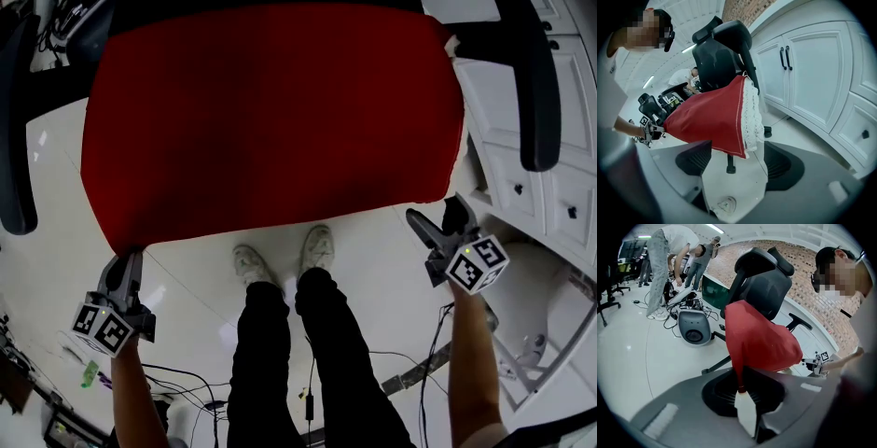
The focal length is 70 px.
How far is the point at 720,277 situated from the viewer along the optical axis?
75.72 inches

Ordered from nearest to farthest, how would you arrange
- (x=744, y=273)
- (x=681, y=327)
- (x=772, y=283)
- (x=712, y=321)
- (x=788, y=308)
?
1. (x=744, y=273)
2. (x=772, y=283)
3. (x=681, y=327)
4. (x=788, y=308)
5. (x=712, y=321)

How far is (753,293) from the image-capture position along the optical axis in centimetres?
44.8

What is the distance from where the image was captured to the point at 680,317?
519 millimetres

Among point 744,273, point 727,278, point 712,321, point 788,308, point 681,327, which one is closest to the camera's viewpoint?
point 744,273

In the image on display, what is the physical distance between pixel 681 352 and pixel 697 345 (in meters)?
0.138

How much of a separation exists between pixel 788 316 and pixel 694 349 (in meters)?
1.008

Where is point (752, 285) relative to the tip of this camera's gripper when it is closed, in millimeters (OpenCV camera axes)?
(88, -421, 308)

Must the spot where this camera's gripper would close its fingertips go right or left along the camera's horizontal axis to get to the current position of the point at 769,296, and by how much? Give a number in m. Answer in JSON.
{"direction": "right", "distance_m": 0.253}

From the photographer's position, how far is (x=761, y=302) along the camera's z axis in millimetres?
500

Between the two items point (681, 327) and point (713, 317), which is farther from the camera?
point (713, 317)

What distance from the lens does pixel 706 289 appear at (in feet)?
4.582

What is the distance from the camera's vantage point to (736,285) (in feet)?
0.763

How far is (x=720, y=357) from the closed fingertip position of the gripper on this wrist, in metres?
0.494

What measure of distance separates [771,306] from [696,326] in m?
0.778

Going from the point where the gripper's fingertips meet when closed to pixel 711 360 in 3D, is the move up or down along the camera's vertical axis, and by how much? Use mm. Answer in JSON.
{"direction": "down", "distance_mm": 155}

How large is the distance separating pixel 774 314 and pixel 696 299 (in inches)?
33.72

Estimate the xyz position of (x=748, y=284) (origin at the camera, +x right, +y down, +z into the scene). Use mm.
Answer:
(69, -370, 413)

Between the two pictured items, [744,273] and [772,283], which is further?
[772,283]

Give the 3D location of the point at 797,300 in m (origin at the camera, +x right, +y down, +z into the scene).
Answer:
(1.007, -0.595, 0.847)

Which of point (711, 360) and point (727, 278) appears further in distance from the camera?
point (727, 278)

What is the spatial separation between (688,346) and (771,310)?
0.798m

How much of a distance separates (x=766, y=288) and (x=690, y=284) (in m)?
2.001

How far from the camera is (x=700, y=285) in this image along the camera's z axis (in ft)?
6.174

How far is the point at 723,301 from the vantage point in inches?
53.19

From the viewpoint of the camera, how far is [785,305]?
2.099 ft

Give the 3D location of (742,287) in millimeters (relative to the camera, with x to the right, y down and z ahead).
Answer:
(28, -345, 425)
